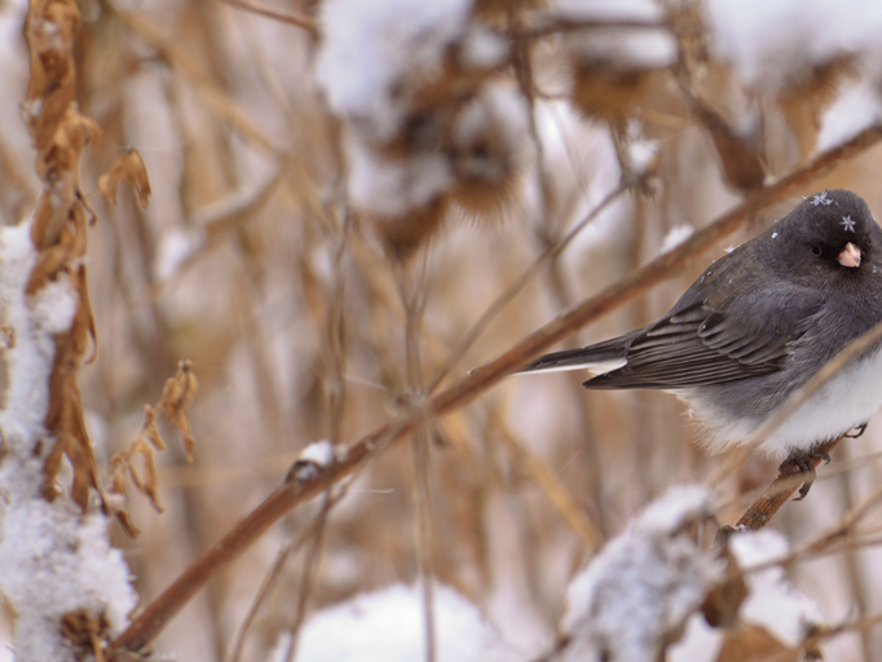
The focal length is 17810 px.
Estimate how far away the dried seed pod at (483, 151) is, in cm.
496.9
